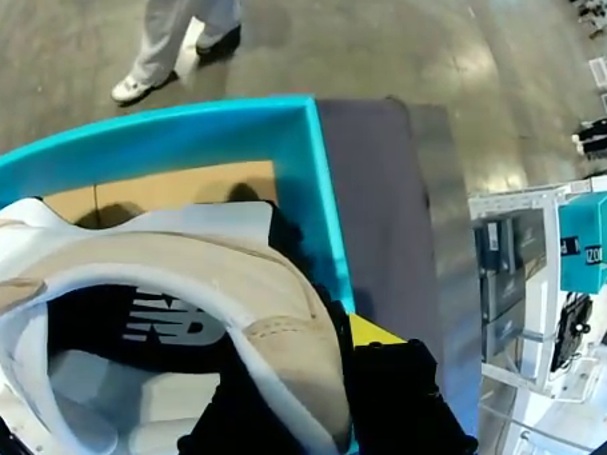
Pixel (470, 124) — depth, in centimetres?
146.5 centimetres
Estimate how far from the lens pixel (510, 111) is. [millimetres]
1637 millimetres
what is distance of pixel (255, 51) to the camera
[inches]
42.5 inches
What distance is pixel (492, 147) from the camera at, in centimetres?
153.4 centimetres
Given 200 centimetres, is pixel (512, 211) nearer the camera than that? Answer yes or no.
yes
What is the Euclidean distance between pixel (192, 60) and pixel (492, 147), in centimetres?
186.5 centimetres
